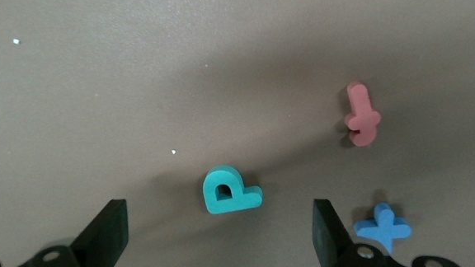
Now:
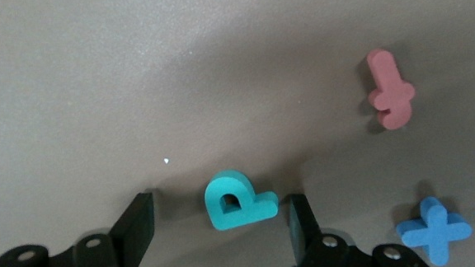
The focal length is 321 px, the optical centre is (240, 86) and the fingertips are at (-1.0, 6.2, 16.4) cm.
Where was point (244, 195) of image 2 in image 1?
[235, 187]
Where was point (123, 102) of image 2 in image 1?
[143, 99]
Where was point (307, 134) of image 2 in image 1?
[292, 143]
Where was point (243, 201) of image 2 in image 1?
[234, 191]
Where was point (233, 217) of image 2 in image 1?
[225, 204]
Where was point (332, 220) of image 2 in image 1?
[304, 215]
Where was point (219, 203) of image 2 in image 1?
[214, 191]
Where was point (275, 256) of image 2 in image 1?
[254, 240]
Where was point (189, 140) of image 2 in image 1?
[195, 137]
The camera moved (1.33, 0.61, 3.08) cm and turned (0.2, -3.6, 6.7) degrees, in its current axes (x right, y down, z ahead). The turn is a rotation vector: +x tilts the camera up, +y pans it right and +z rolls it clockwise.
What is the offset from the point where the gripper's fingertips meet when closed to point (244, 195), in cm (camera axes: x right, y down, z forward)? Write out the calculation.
Match in image 1: (235, 187)
Lens distortion: small
Corrected for the turn = (235, 187) rotated by (-0.2, 3.6, -6.7) degrees = (267, 187)
Parallax in x = 267 − 244 = 23 px
Pixels from centre = 267 − 240 = 27 px
Depth = (focal length × move right − pixels from centre × move ahead) ÷ parallax = (321 × 1.33 − 27 × 3.08) ÷ 23 = (426.93 − 83.16) ÷ 23 = 343.77 ÷ 23 = 14.9 cm
Right of the camera = (x − centre x) × depth ÷ focal length = (244 − 240) × 14.9 ÷ 321 = 0.2 cm
Down from the camera = (y − centre y) × depth ÷ focal length = (195 − 86) × 14.9 ÷ 321 = 5.1 cm
Offset = (right, down, depth) − fingertips = (0.2, 5.1, 14.9) − (-1.0, 6.2, 16.4) = (1.2, -1.1, -1.5) cm
If I closed now, would that point be between the fingertips? maybe
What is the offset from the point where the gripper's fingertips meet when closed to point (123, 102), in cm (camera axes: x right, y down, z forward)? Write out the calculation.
Match in image 1: (143, 99)
Lens distortion: small
Corrected for the turn = (143, 99) rotated by (-0.2, 3.6, -6.7) degrees = (167, 110)
Parallax in x = 167 − 123 = 44 px
Pixels from centre = 167 − 240 = -73 px
Depth = (focal length × move right − pixels from centre × move ahead) ÷ parallax = (321 × 1.33 − (-73) × 3.08) ÷ 44 = (426.93 − (-224.84)) ÷ 44 = 651.77 ÷ 44 = 14.8 cm
Right of the camera = (x − centre x) × depth ÷ focal length = (123 − 240) × 14.8 ÷ 321 = -5.4 cm
Down from the camera = (y − centre y) × depth ÷ focal length = (102 − 86) × 14.8 ÷ 321 = 0.7 cm
Offset = (right, down, depth) − fingertips = (-5.4, 0.7, 14.8) − (-1.0, 6.2, 16.4) = (-4.4, -5.5, -1.6) cm
If I closed now, would that point be between the fingertips? no
